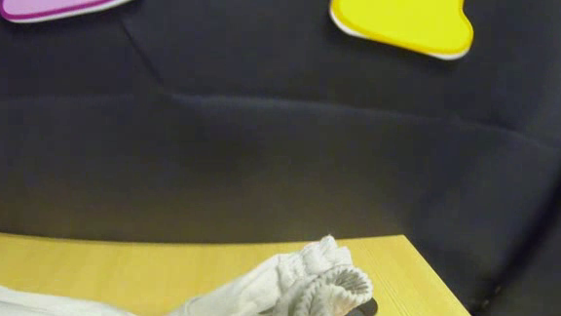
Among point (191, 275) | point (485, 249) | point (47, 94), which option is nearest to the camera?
point (47, 94)

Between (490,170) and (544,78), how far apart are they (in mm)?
171

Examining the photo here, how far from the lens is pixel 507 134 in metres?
0.335

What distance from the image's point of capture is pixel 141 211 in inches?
12.80

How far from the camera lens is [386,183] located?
0.358 m

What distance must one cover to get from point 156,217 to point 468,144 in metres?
0.389

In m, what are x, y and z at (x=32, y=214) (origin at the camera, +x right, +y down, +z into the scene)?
(-0.315, 0.070, 0.298)

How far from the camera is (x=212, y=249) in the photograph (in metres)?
0.367

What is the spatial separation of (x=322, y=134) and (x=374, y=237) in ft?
0.681

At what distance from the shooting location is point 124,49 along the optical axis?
8.94 inches

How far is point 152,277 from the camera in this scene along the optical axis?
1.006 ft

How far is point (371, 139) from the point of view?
319mm

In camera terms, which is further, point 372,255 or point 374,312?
point 372,255

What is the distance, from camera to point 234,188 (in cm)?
32.8

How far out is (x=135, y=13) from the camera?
0.213 metres

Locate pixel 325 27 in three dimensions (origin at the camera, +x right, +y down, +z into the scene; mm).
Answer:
(38, -128, 247)

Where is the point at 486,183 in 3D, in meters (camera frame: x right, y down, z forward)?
(0.295, 0.035, 0.378)

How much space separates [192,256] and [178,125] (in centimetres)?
18.3

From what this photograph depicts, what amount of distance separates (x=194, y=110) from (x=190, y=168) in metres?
0.070

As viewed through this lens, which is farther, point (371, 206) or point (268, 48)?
point (371, 206)

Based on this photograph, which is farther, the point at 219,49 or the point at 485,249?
the point at 485,249

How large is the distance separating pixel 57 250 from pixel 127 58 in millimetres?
295

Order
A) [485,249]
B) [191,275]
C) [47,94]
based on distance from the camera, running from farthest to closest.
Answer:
[485,249]
[191,275]
[47,94]
